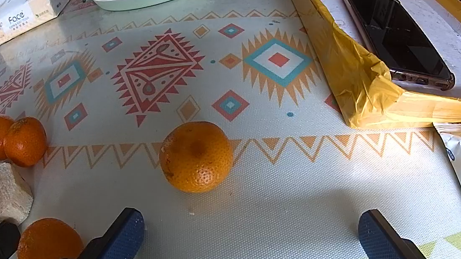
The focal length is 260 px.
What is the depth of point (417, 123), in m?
0.13
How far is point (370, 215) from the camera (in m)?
0.10
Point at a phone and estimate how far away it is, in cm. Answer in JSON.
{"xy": [391, 33], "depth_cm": 19.1}
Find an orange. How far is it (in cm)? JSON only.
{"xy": [195, 154], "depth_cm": 10.1}
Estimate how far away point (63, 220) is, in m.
0.11
